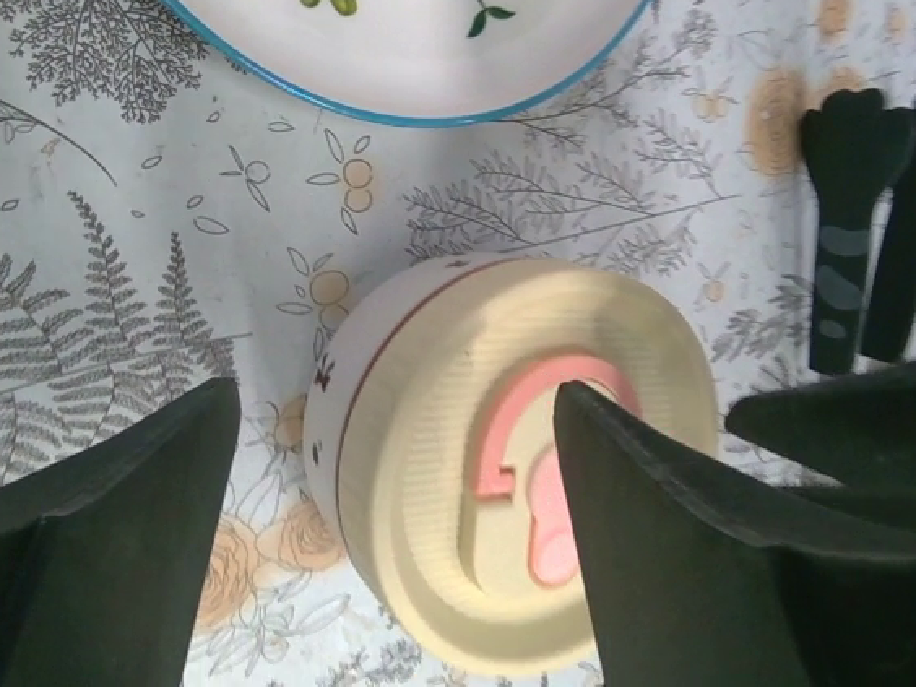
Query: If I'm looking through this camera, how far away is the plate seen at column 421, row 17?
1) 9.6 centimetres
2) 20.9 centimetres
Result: 2) 20.9 centimetres
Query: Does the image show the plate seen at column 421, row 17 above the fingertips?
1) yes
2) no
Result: 1) yes
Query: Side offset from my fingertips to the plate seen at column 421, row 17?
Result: right 0.6 centimetres
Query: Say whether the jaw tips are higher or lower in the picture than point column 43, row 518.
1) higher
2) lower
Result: 1) higher
